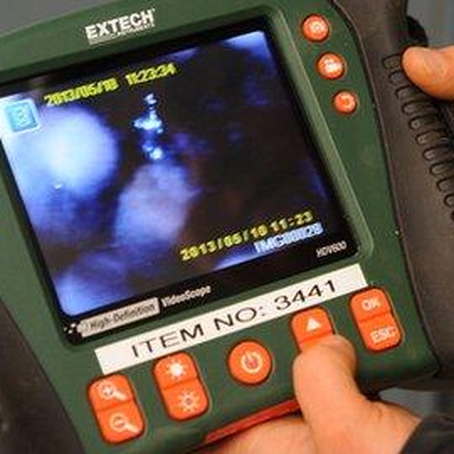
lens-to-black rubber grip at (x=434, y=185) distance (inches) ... 33.0
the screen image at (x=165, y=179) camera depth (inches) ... 32.2
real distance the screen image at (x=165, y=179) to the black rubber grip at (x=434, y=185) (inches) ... 4.3
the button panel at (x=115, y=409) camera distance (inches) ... 31.2
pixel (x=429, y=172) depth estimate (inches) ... 33.1
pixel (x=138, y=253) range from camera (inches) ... 32.0
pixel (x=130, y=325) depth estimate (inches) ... 31.7
